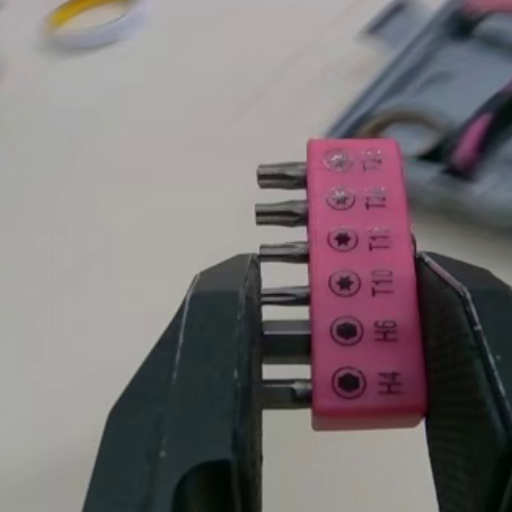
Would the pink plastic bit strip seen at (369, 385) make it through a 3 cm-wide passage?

yes

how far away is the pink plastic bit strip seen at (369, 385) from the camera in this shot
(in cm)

8.4

